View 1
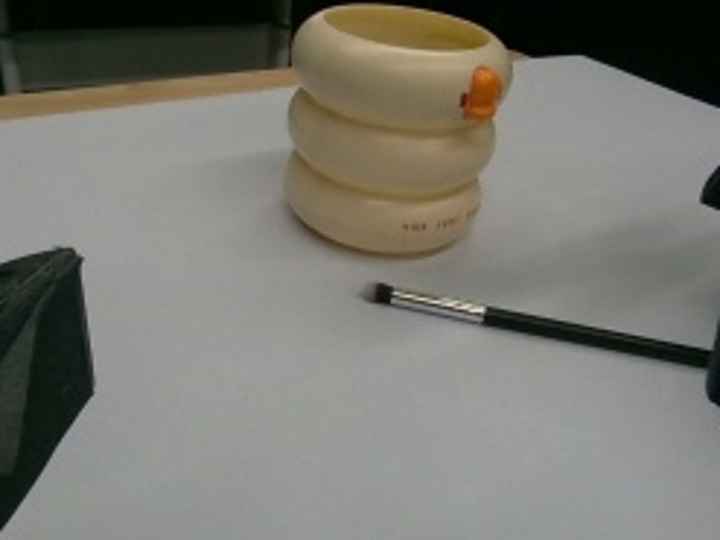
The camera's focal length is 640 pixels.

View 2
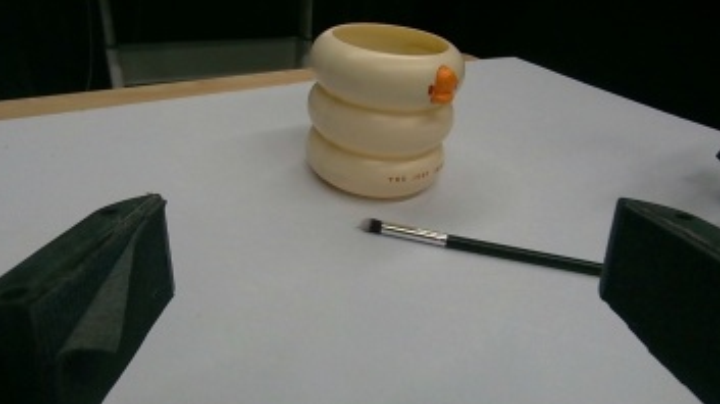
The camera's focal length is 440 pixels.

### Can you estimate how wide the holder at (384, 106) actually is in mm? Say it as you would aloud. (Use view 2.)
Ninety-six millimetres

